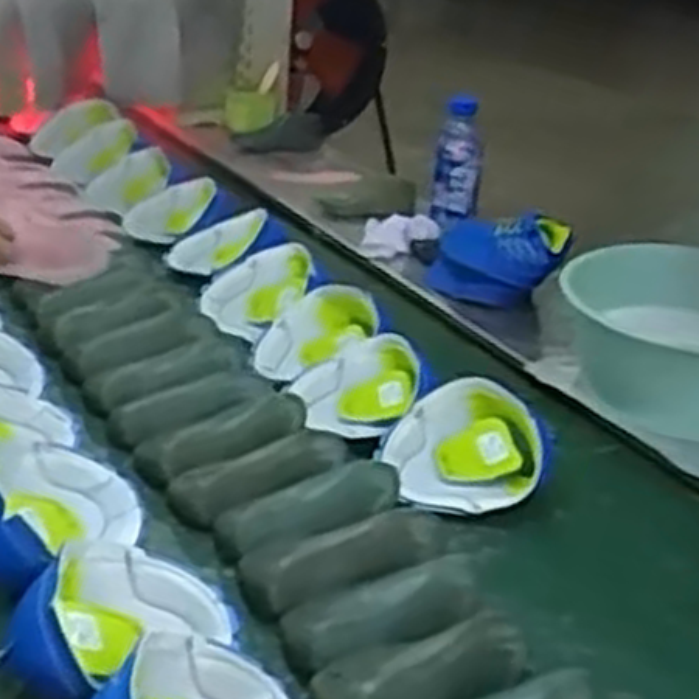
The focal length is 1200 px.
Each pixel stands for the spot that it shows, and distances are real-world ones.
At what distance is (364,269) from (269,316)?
300 mm

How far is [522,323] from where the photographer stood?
161.9cm

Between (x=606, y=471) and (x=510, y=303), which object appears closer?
(x=606, y=471)

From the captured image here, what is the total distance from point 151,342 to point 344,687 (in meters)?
0.581

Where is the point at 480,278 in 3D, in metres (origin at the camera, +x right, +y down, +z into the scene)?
(0.177, -0.096, 1.618)

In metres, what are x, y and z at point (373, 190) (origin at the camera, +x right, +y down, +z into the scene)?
(0.040, -0.264, 1.979)

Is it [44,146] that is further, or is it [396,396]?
[44,146]

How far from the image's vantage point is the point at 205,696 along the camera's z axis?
2.821ft

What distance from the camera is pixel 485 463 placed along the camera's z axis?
121.2 centimetres

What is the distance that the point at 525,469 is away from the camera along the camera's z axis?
1197 mm

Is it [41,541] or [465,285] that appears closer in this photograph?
[41,541]

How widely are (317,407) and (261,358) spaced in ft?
0.622

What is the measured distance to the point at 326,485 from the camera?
1122 millimetres

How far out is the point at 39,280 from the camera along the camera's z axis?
1522 millimetres

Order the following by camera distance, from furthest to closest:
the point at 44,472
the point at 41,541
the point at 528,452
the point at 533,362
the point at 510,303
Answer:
1. the point at 510,303
2. the point at 533,362
3. the point at 528,452
4. the point at 44,472
5. the point at 41,541

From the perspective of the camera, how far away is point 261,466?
1137 millimetres

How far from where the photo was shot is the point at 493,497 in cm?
118.0

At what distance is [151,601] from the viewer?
965 mm

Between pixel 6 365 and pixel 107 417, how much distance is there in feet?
0.429

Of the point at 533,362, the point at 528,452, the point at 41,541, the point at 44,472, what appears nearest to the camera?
the point at 41,541

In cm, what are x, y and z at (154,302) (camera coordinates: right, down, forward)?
(-24.2, -5.9, 149.1)

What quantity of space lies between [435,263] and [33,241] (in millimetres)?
557

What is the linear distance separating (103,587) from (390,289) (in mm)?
843
